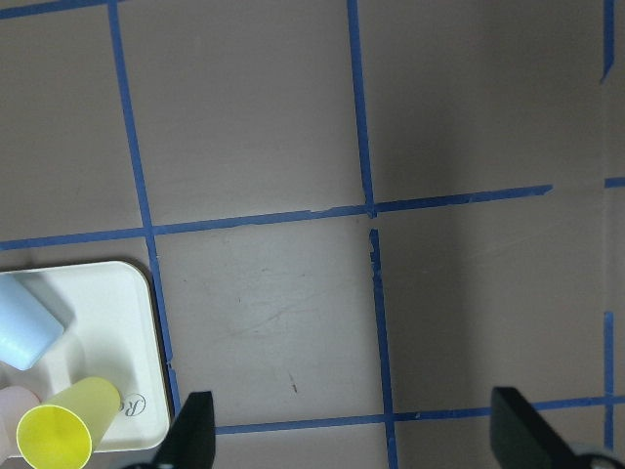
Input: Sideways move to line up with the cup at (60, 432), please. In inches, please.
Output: left: 10.6
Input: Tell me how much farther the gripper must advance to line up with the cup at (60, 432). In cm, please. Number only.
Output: 27.2
